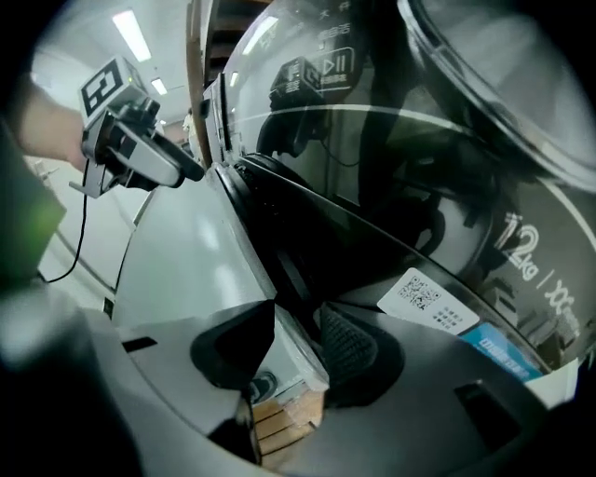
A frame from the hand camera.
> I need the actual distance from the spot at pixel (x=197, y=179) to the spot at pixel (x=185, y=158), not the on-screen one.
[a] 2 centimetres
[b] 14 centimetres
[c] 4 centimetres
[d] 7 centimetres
c
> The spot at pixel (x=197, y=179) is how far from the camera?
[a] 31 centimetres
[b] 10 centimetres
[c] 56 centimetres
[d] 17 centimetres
d
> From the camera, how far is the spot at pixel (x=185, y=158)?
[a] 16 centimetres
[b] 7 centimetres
a
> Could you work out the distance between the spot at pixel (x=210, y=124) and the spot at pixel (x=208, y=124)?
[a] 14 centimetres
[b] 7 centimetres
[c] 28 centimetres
b
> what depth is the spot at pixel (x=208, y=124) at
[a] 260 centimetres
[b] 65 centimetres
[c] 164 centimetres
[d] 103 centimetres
b
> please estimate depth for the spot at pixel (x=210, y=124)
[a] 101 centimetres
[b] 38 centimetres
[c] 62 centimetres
c
